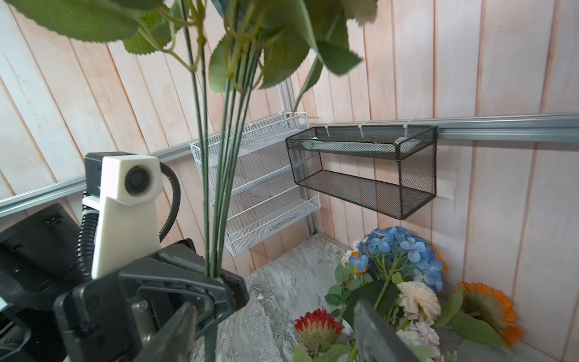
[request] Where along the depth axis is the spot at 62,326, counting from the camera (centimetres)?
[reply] I'd say 13cm.
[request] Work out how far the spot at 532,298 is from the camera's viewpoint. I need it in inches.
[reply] Approximately 17in.
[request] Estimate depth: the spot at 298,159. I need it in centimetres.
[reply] About 68cm from the camera.
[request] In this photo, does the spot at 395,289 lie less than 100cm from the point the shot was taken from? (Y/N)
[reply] Y
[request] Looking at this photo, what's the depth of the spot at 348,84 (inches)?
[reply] The spot at 348,84 sits about 24in away.
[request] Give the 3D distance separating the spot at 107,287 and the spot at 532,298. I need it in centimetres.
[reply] Best guess: 63cm.
